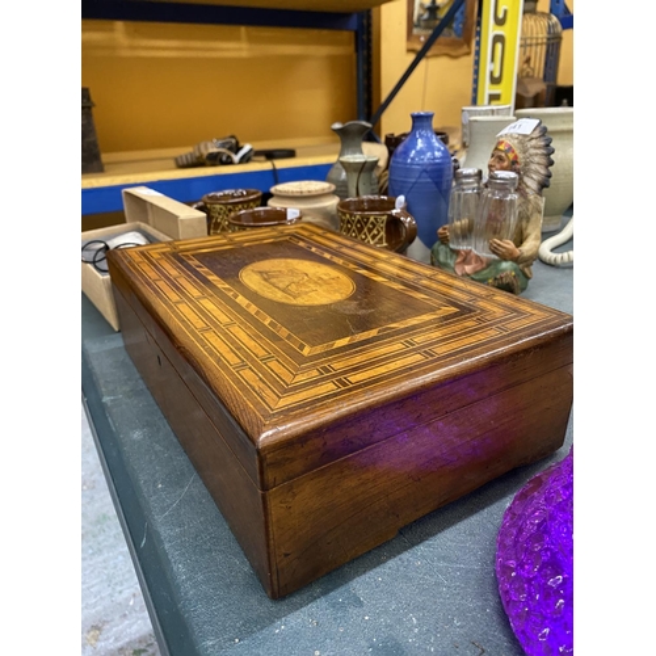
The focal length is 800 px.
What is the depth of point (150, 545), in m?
0.616
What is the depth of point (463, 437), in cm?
60.7
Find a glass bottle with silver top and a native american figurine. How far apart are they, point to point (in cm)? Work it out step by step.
Glass bottle with silver top: at (496, 211), depth ~ 83.5 cm
Native american figurine: at (528, 232), depth ~ 87.0 cm
Offset in the image plane ~ 4.5 cm
Depth offset = 87.0 - 83.5 = 3.5 cm
Straight-line distance = sqrt(offset in the image plane**2 + depth offset**2) = sqrt(4.5**2 + 3.5**2) = 5.7 cm
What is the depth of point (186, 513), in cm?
63.0
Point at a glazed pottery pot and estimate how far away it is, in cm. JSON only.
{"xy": [560, 162], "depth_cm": 103.6}
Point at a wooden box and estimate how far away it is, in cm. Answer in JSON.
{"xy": [339, 386], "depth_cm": 57.5}
